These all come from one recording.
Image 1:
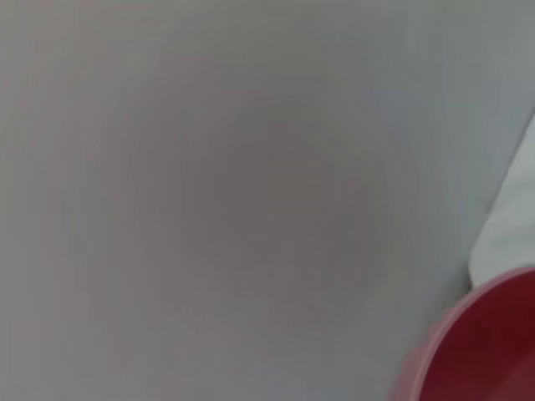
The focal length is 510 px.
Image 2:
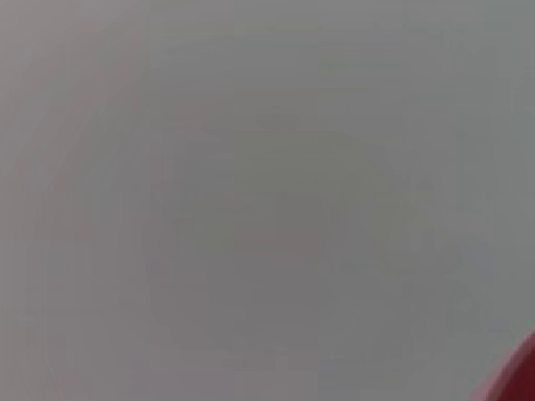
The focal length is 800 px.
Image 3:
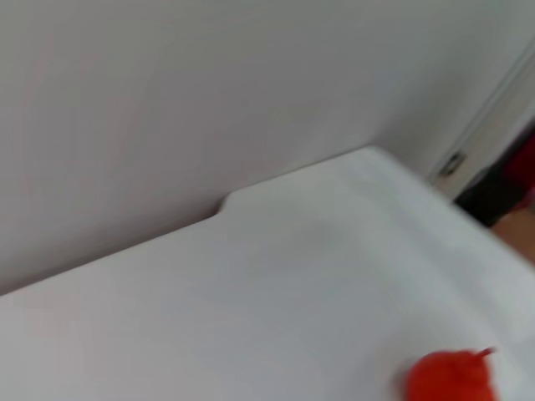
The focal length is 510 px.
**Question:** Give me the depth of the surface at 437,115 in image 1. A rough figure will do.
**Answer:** About 47 cm from the camera.

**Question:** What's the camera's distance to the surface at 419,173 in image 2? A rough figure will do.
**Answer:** Its depth is about 52 cm.

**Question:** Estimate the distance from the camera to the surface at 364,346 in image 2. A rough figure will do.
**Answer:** Roughly 48 cm from the viewpoint.

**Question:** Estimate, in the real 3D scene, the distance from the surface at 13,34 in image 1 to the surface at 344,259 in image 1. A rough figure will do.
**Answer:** My estimate is 28 cm.

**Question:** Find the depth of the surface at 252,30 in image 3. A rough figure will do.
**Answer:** Somewhere near 44 cm.

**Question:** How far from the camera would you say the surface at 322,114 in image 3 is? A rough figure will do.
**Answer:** The surface at 322,114 in image 3 sits about 65 cm away.

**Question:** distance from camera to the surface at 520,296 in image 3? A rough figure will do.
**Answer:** 72 cm, roughly.

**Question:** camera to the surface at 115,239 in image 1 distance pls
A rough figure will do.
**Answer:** Roughly 32 cm from the viewpoint.

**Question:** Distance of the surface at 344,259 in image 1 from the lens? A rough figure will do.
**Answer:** Roughly 41 cm.

